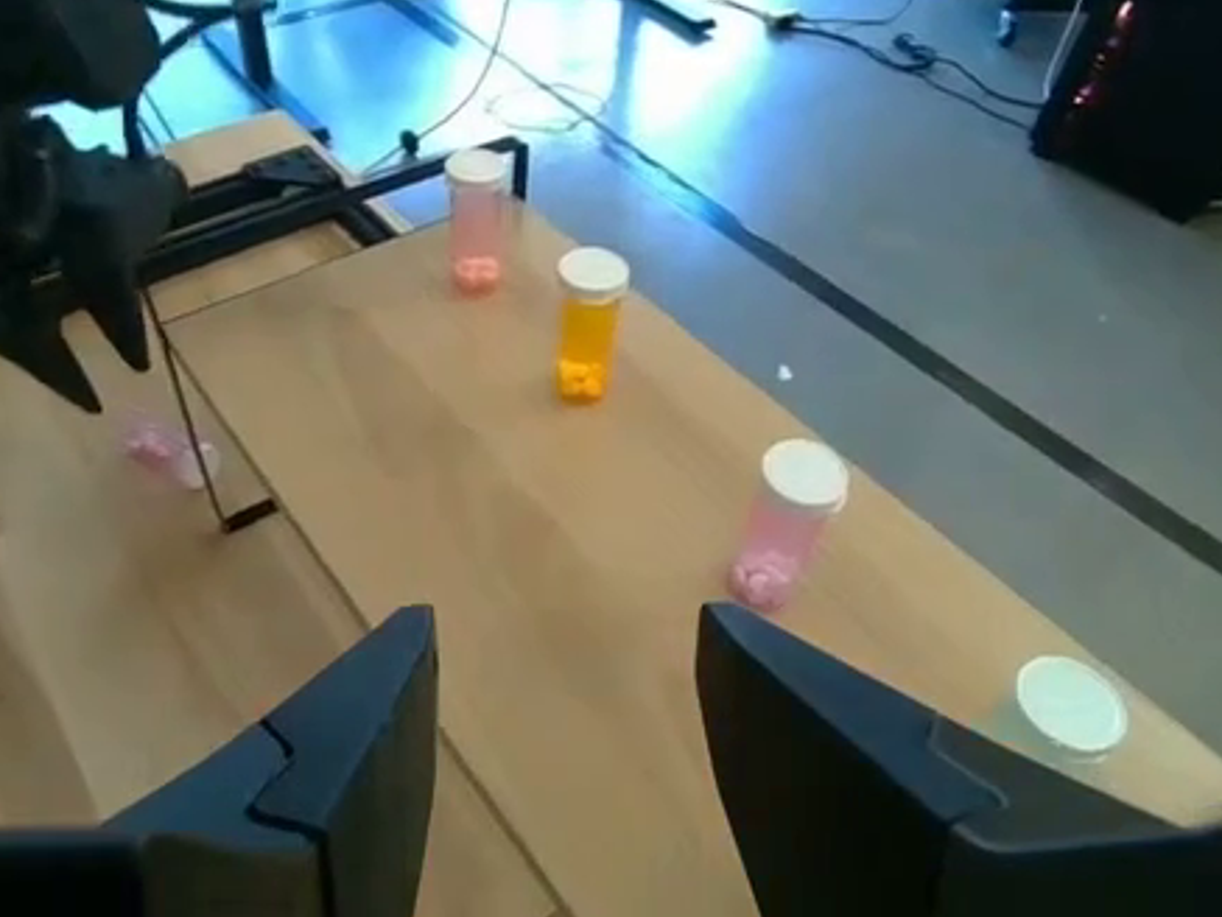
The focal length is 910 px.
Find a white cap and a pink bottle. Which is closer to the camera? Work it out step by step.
White cap: pixel (594, 272), depth ≈ 33.8 cm
Pink bottle: pixel (803, 487), depth ≈ 27.3 cm
Comparison: 27.3 < 33.8
Closer to the camera: pink bottle
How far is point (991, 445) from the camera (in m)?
1.745
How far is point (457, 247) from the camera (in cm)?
41.5
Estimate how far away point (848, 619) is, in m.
0.316
